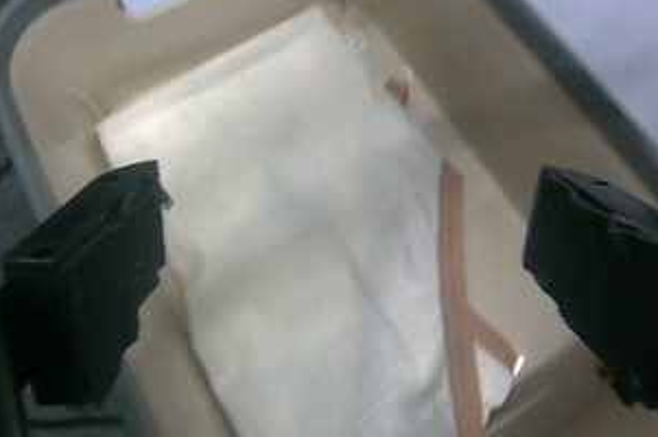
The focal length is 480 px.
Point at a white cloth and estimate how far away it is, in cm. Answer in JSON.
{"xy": [300, 164], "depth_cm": 24.0}
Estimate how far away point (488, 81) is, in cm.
22.1
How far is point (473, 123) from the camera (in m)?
0.247
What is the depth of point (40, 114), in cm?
19.6
